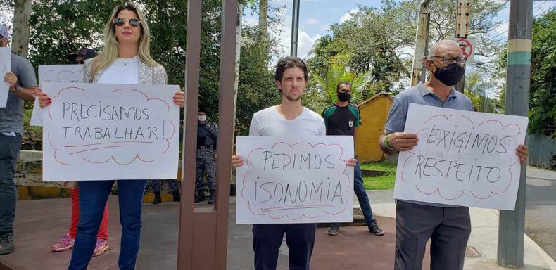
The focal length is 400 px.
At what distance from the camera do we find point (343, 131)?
16.3 feet

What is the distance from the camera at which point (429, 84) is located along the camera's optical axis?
248cm

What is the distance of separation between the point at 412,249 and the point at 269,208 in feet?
2.92

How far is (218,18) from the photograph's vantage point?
9.55 meters

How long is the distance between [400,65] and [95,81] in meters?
25.1

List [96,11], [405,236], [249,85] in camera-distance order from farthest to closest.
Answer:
[249,85] > [96,11] > [405,236]

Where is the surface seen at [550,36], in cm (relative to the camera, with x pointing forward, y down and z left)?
(1927, -473, -1310)

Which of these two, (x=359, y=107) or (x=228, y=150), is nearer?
(x=228, y=150)

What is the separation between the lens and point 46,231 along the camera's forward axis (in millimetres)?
4695

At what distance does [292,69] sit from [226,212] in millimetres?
988

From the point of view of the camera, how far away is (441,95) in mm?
2475

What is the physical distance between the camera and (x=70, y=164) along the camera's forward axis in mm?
2377

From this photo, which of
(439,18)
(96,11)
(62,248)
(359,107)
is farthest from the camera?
(439,18)

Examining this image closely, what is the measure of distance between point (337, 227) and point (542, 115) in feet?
65.9

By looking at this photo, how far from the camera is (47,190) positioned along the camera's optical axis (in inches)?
279

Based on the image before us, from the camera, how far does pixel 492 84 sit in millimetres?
26156

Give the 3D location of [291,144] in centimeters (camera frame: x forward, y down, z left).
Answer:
(246, 6, -8)

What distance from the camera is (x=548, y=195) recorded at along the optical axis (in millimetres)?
9727

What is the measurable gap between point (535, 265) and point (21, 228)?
572 centimetres

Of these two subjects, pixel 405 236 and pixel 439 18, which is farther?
pixel 439 18

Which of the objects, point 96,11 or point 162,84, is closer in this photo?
point 162,84

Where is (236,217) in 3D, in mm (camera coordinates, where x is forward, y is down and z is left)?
(2430, 502, 250)

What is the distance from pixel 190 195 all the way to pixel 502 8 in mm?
26133
